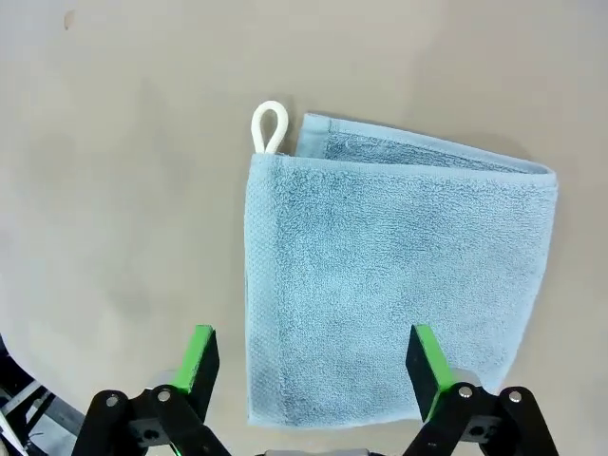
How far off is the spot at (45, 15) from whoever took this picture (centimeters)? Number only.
21.8

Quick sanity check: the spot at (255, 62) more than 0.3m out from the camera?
Nope.

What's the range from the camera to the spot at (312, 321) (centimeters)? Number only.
21.7

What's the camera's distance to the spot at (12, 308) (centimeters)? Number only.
36.7

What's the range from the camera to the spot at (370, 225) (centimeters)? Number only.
19.7

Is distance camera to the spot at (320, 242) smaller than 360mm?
Yep.

